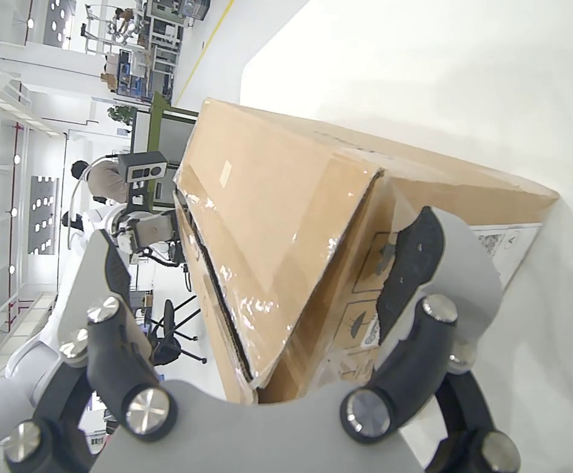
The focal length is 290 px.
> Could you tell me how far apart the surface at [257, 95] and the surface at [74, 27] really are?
~21.6 ft
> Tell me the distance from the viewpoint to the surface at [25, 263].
~16.6 ft
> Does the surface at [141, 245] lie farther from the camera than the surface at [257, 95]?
No
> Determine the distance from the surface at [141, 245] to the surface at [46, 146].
~21.2 ft
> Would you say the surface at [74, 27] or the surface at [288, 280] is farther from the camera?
The surface at [74, 27]
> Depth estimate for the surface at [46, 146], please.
~16.2 ft
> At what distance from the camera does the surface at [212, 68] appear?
~10.5 ft
